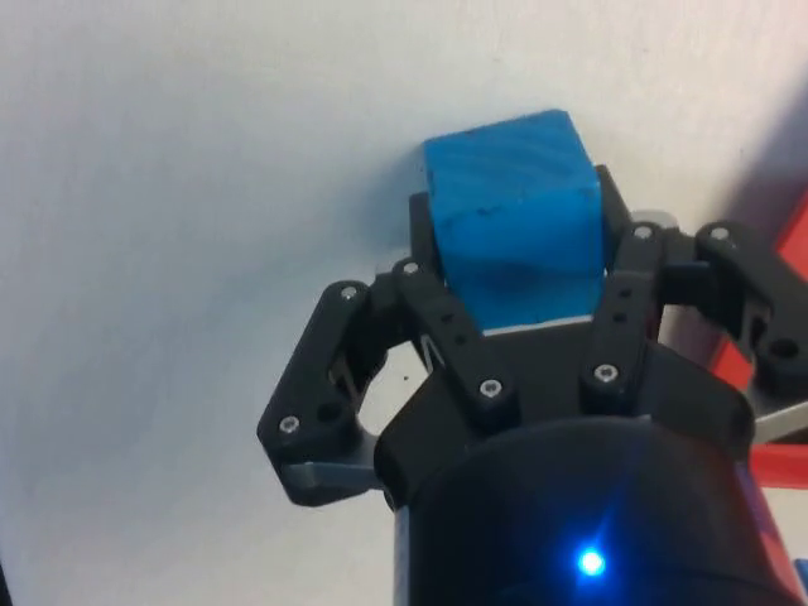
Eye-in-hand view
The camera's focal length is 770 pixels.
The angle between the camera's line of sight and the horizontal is 53°.
